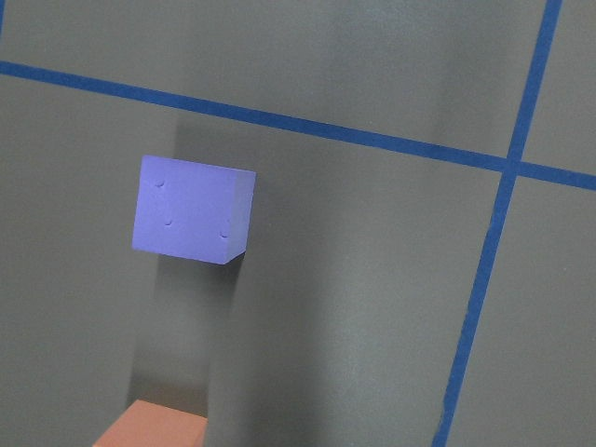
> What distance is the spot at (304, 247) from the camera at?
approximately 32.3 centimetres
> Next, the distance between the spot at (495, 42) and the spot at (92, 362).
approximately 39.0 centimetres
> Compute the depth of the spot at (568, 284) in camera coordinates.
approximately 30.7 centimetres
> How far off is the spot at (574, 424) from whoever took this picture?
approximately 31.6 centimetres
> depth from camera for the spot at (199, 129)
approximately 32.3 centimetres
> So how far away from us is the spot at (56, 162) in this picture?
approximately 33.6 centimetres
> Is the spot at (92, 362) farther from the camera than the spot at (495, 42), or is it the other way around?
the spot at (92, 362)
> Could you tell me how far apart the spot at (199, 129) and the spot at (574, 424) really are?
approximately 35.4 centimetres
